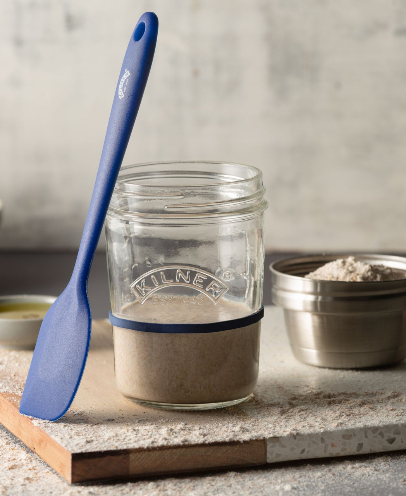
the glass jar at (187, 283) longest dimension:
14 centimeters
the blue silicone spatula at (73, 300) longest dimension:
23 centimeters
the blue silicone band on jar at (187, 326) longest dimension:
8 centimeters
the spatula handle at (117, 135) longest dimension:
15 centimeters
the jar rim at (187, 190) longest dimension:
9 centimeters
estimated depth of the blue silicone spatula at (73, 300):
57 centimeters
